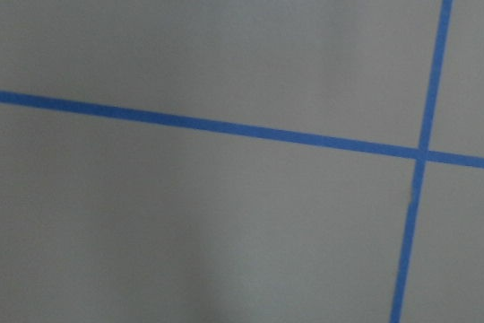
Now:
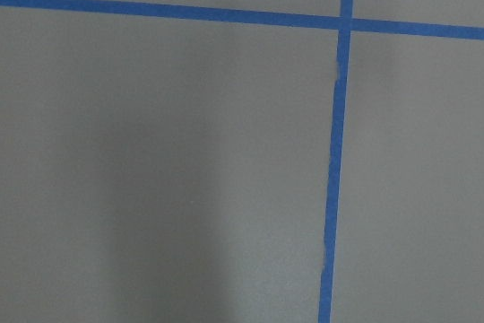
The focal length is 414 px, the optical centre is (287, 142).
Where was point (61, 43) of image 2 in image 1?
[169, 155]
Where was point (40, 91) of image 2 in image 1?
[145, 198]
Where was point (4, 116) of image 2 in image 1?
[108, 218]
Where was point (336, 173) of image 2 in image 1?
[402, 285]
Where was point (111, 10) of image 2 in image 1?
[218, 128]
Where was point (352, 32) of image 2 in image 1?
[427, 162]
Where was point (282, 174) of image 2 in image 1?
[356, 283]
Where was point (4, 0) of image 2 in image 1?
[120, 112]
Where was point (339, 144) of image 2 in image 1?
[407, 259]
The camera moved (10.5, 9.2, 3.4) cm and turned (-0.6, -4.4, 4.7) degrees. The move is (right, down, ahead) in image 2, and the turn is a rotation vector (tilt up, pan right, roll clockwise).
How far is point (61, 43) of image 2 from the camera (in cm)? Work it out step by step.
In image 1: (169, 155)
Lens distortion: small
With the camera's turn undone = (169, 155) rotated by (0.6, 4.4, -4.7) degrees = (204, 159)
Parallax in x = 204 − 61 = 143 px
Pixels from centre = 204 − 287 = -83 px
Depth = (focal length × move right − pixels from centre × move ahead) ÷ parallax = (414 × 10.5 − (-83) × 3.4) ÷ 143 = (4347 − (-282.2)) ÷ 143 = 4629.2 ÷ 143 = 32.4 cm
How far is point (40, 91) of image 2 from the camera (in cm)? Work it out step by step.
In image 1: (145, 198)
Lens distortion: small
With the camera's turn undone = (145, 198) rotated by (0.6, 4.4, -4.7) degrees = (185, 202)
Parallax in x = 185 − 40 = 145 px
Pixels from centre = 185 − 287 = -102 px
Depth = (focal length × move right − pixels from centre × move ahead) ÷ parallax = (414 × 10.5 − (-102) × 3.4) ÷ 145 = (4347 − (-346.8)) ÷ 145 = 4693.8 ÷ 145 = 32.4 cm
